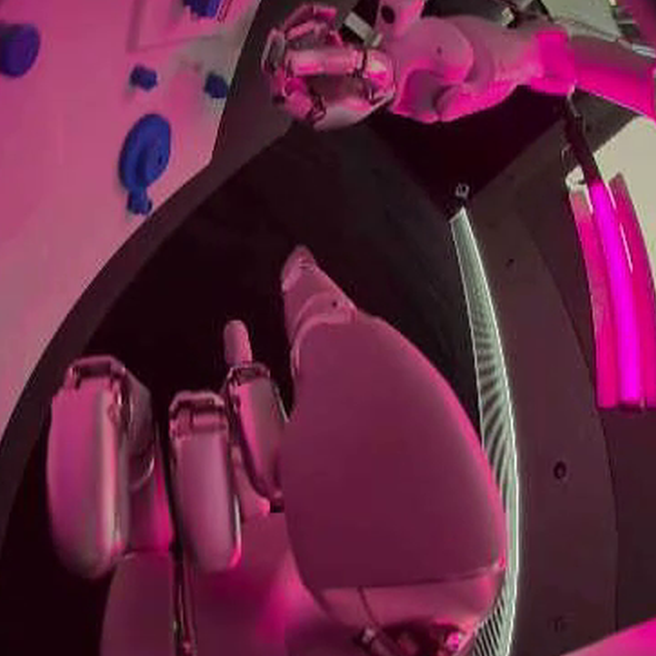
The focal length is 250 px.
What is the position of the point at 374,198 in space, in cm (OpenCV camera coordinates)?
(30.2, -67.2, 150.4)

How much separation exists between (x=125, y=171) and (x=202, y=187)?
8.44 inches

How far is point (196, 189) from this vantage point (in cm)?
32.3

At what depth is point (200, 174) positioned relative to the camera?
30.8cm

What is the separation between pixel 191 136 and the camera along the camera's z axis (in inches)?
8.92

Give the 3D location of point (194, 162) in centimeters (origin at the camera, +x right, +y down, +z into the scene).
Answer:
(-16.9, -18.1, 26.9)

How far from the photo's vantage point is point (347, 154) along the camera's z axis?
155.3 cm

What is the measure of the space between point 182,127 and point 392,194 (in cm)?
176.7

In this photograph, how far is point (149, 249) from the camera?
10.63 inches

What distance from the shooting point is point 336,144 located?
1.528 meters

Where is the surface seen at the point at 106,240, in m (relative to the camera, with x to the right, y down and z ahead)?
(-0.203, -0.074, 0.165)

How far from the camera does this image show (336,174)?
1333 mm

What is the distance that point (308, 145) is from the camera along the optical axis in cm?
129.7

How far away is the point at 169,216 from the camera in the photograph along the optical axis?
0.285 meters
